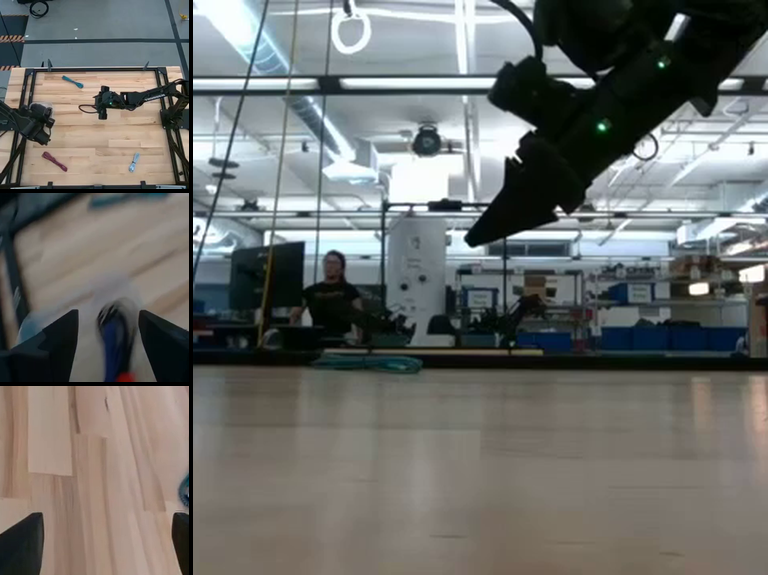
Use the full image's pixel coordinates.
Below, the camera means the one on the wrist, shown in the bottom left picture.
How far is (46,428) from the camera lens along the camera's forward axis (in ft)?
0.916

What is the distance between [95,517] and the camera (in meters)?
0.253

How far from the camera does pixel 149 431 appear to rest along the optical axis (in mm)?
334

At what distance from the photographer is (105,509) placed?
261 mm

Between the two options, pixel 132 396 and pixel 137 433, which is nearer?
pixel 137 433

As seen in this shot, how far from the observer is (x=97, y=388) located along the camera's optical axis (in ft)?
1.103

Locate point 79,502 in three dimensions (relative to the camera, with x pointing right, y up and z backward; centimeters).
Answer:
(-1.4, -1.9, -25.4)

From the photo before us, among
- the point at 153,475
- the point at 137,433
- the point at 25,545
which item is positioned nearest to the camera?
the point at 25,545

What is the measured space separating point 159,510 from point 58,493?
0.341 ft

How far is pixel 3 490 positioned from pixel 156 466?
0.166 m

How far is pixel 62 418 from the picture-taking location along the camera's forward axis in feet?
0.958

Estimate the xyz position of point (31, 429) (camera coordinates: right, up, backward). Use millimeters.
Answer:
(-61, 49, -271)

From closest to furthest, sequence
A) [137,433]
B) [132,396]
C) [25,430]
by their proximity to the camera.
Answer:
[25,430]
[137,433]
[132,396]

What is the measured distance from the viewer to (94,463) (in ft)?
0.920

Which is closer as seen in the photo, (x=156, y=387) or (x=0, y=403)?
(x=0, y=403)

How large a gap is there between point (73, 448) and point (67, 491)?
48 millimetres

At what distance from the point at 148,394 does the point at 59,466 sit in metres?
0.175

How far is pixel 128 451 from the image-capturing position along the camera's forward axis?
305 mm

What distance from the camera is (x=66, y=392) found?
1.027ft

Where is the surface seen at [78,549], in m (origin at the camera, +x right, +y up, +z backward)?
(-0.013, -0.057, -0.233)

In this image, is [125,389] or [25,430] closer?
[25,430]

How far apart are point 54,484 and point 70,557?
6.5cm

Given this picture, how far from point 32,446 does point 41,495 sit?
5.0 centimetres
